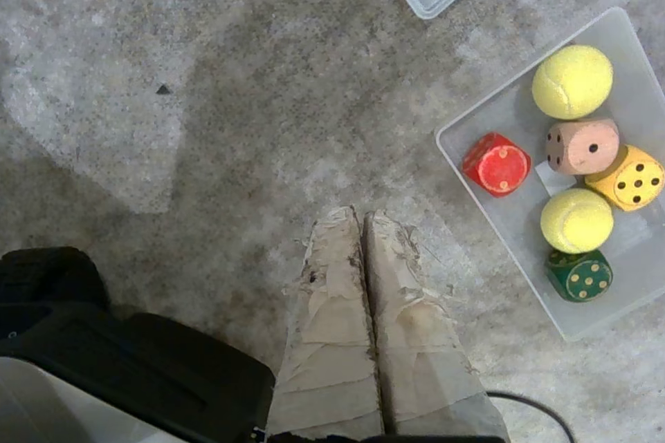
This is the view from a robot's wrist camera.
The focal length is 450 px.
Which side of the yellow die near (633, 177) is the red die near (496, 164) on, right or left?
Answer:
Left.
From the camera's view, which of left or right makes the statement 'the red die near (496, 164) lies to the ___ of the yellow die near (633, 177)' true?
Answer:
Left.
